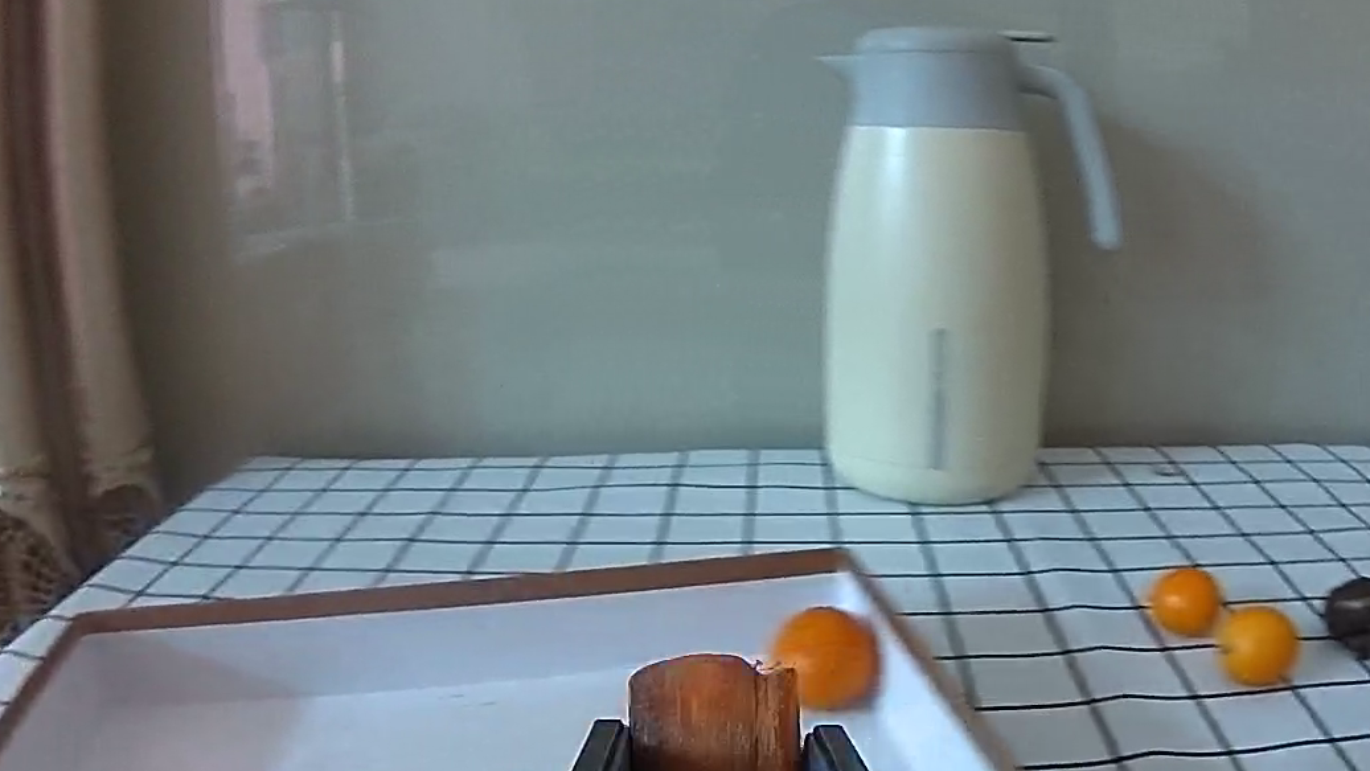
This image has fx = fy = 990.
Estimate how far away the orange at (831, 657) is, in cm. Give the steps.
Real span ≈ 4.0 cm
Opposite edges: (770, 657), (878, 657)
Apparent span = 878 - 770 = 108 px
Distance from the camera = focal length * real span / apparent span = 990 * 4.0 / 108 = 36.7 cm
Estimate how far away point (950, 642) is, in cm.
42.3
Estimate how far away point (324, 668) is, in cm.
37.8
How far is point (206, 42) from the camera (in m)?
0.610
